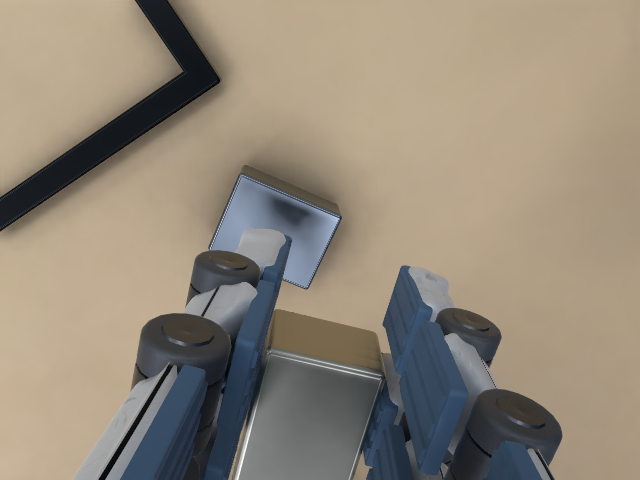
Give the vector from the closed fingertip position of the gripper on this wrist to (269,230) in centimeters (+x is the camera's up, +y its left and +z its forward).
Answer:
(3.3, 1.5, 0.7)

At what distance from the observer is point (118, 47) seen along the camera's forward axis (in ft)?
0.924

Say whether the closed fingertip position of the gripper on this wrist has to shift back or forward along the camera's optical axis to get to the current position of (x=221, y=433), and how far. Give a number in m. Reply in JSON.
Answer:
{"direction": "back", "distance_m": 0.029}

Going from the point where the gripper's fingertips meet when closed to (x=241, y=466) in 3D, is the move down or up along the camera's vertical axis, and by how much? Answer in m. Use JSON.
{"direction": "down", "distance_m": 0.029}

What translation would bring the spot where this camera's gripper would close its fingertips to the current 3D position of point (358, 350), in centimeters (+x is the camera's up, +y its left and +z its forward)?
(0.1, -0.9, 0.6)

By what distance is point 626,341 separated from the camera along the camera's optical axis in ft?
1.132

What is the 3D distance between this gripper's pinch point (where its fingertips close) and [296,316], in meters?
0.021

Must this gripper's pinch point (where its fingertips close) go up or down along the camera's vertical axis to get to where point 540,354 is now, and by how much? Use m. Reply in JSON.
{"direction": "down", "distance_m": 0.038}

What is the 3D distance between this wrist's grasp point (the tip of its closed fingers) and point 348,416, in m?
0.016

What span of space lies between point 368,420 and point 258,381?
30 mm

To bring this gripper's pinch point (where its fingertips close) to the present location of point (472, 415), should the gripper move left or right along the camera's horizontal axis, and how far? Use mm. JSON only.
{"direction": "right", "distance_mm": 25}

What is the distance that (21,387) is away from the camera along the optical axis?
33.4 cm

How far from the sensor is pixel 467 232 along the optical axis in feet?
1.048

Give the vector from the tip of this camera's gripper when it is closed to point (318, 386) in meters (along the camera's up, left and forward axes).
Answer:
(-0.006, 0.002, -0.002)

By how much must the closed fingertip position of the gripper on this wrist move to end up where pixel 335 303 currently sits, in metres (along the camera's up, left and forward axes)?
(-0.006, -0.008, 0.181)

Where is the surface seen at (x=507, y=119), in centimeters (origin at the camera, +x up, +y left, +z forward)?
(6.4, -9.9, 30.2)

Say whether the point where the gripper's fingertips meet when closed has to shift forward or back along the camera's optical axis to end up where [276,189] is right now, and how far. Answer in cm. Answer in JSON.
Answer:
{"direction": "forward", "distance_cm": 13.4}

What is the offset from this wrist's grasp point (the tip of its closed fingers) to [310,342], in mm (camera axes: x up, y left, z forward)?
(4, 4, 3)

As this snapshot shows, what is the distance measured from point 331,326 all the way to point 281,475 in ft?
0.137
